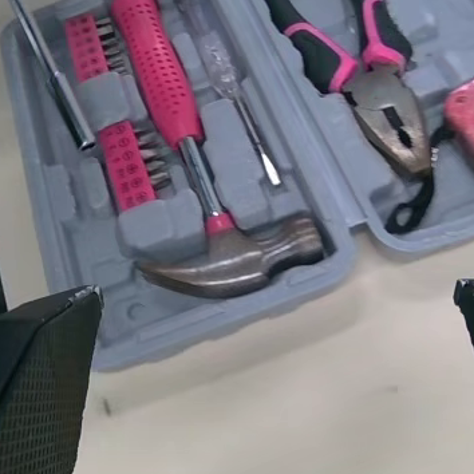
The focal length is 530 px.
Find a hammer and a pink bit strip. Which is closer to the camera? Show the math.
Hammer: at (226, 264), depth ≈ 20.9 cm
Pink bit strip: at (109, 133), depth ≈ 24.4 cm
Comparison: 20.9 < 24.4
Closer: hammer
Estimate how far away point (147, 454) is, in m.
0.199
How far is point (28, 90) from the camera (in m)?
0.264
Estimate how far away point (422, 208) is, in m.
0.214
